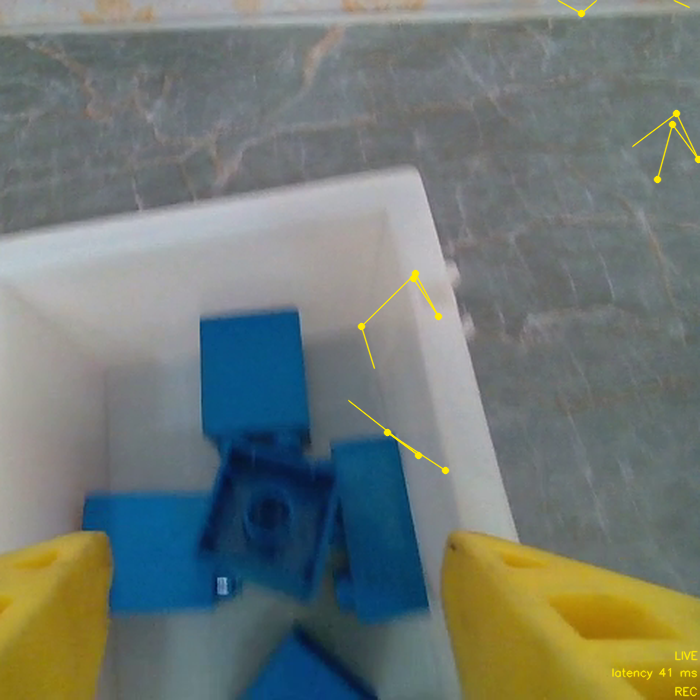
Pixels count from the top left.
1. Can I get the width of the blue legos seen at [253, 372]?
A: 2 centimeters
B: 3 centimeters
B
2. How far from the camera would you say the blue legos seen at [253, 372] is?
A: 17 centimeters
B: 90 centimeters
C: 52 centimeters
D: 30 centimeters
A
